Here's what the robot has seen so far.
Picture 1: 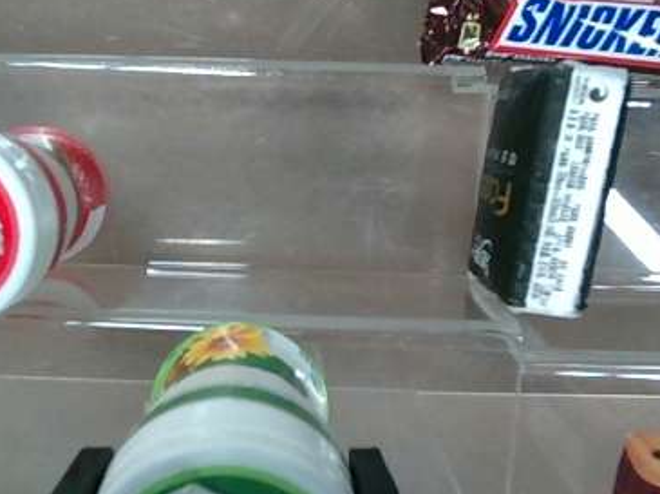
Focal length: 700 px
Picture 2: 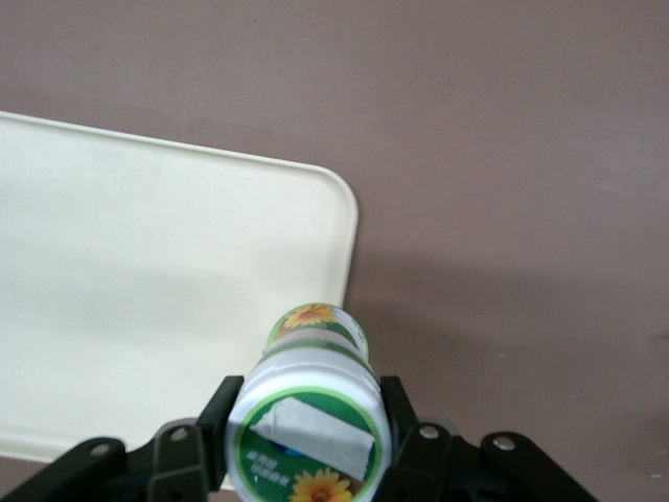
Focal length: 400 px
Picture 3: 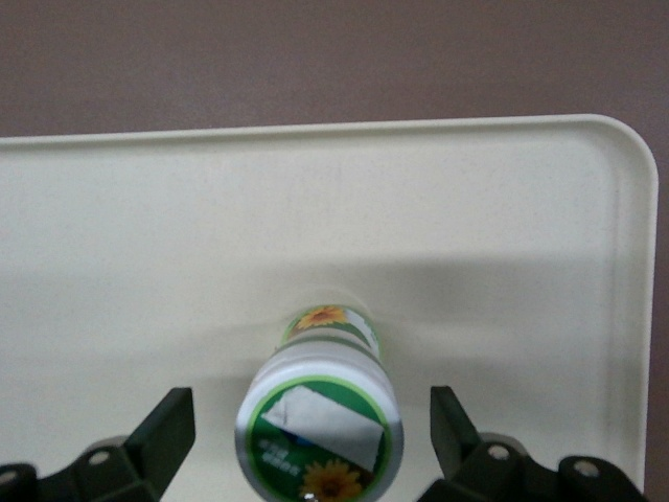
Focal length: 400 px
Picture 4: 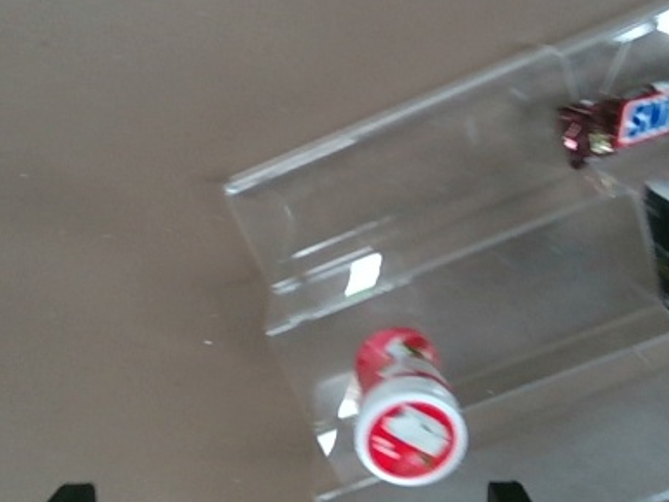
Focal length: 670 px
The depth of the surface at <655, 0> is four hundred twenty-seven millimetres.
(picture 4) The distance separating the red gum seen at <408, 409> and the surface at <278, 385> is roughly two hundred six millimetres.
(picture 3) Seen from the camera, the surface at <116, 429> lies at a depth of two hundred twenty millimetres.
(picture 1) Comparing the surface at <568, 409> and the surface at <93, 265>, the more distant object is the surface at <93, 265>.
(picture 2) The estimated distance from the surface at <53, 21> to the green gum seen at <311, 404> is three hundred twenty-five millimetres.
